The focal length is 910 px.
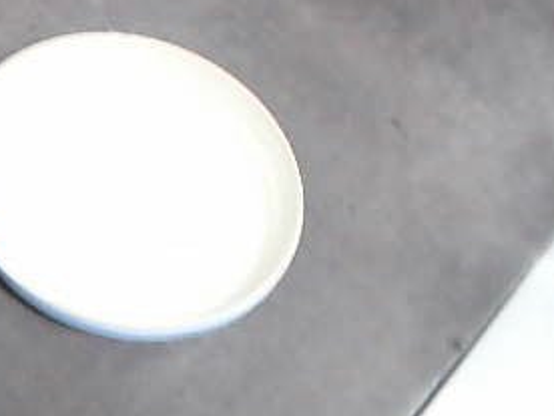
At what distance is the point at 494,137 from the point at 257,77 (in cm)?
17.0

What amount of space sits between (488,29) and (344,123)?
0.16 m

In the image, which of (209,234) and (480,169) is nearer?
(209,234)

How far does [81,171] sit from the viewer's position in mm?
533

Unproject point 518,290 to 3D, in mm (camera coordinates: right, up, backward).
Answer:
(152, -53, -603)

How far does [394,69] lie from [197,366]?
27.6cm

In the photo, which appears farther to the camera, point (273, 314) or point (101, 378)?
point (273, 314)

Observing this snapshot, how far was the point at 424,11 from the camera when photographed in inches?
27.83

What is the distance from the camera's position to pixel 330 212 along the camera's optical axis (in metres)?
0.59

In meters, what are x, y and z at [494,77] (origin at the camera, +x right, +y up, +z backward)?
(0.152, 0.091, -0.694)

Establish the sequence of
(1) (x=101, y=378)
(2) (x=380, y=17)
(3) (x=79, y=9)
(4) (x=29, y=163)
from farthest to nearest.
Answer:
(2) (x=380, y=17), (3) (x=79, y=9), (4) (x=29, y=163), (1) (x=101, y=378)

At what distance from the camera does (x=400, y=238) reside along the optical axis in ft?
1.96

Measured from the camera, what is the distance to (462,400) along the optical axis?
0.55m

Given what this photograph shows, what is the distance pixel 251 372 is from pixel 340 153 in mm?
173

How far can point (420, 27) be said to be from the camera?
69.8 cm

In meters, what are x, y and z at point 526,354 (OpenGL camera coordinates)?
(0.151, -0.090, -0.576)

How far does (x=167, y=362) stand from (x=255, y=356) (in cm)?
5.3

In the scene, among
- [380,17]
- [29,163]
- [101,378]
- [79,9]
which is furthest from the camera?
[380,17]

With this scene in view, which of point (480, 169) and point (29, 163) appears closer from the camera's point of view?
point (29, 163)

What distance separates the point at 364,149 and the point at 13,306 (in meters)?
0.26

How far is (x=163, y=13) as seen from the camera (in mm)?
631

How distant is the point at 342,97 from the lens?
64.2 centimetres

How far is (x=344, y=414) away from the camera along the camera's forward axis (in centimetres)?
51.8
